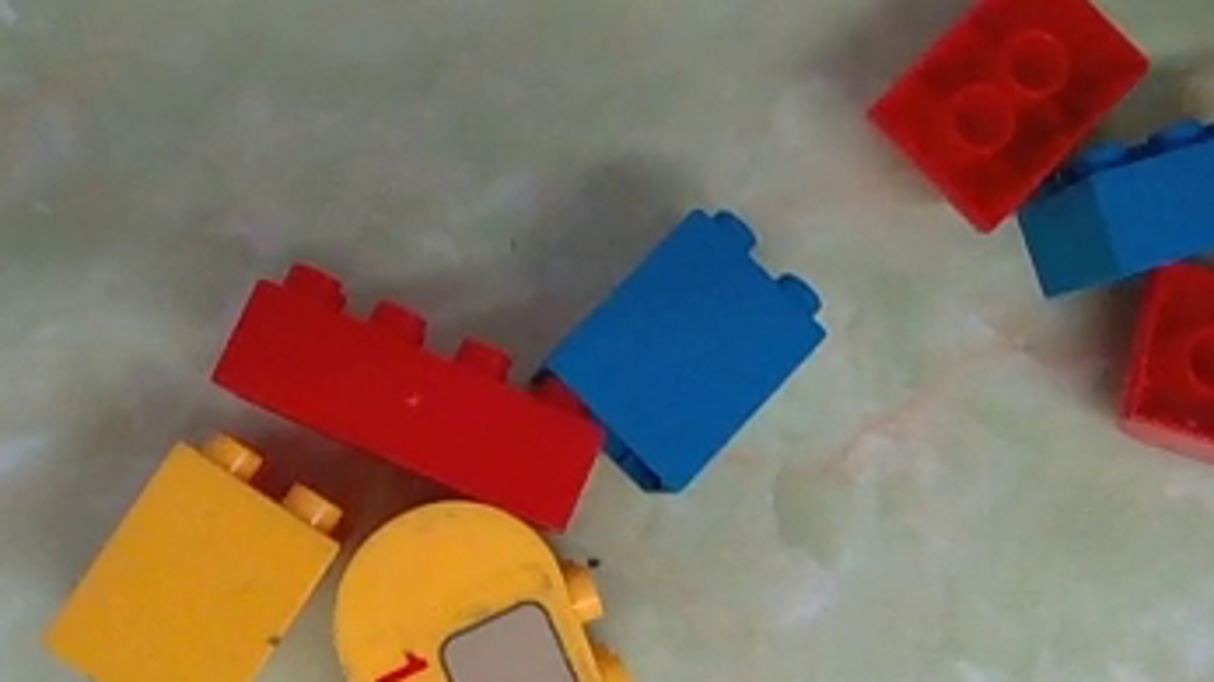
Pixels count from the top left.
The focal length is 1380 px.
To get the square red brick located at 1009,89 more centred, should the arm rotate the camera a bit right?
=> yes
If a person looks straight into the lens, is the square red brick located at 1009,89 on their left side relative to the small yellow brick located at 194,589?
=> yes
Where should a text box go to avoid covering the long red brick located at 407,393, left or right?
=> right
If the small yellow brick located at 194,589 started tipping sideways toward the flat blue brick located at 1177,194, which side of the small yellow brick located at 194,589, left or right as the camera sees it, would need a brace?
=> right
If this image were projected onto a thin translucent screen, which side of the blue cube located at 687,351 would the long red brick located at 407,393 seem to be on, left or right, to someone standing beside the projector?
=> left
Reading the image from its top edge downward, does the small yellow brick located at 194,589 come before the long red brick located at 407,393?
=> no
